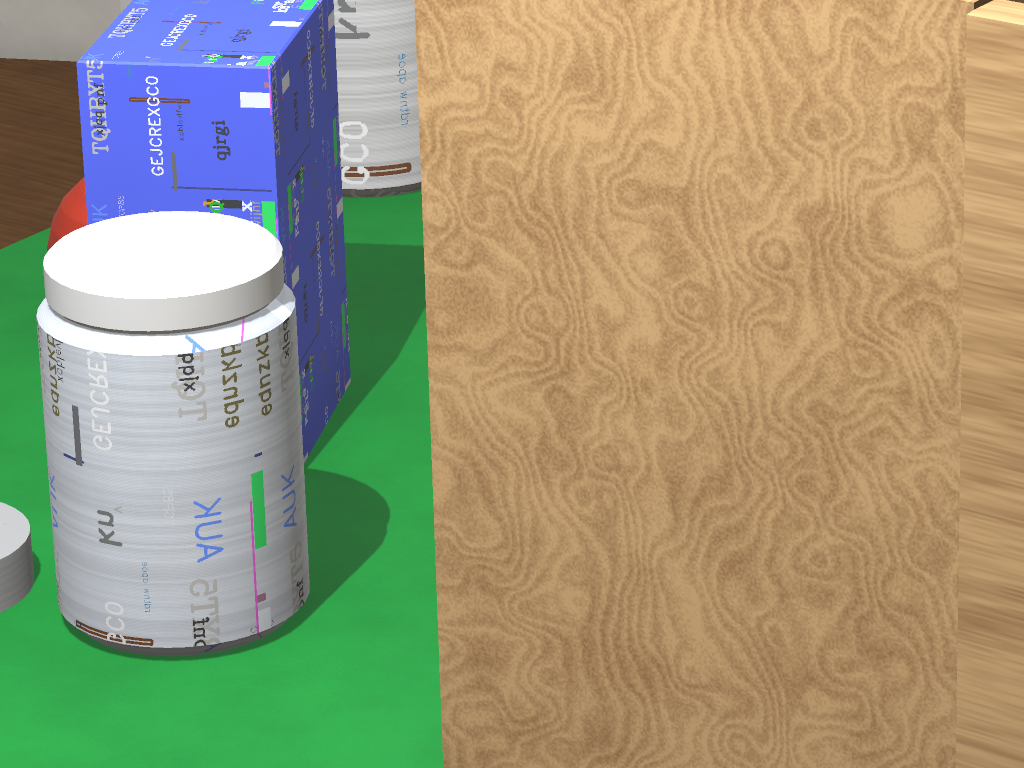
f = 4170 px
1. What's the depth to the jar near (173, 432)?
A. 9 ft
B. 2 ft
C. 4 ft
C
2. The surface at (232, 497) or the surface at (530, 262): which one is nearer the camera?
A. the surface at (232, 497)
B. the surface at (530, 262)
B
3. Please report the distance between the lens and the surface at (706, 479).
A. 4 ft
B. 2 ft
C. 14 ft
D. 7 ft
A
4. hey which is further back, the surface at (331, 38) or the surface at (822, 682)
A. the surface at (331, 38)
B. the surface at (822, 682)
A
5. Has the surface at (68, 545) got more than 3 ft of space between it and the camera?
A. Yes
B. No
A
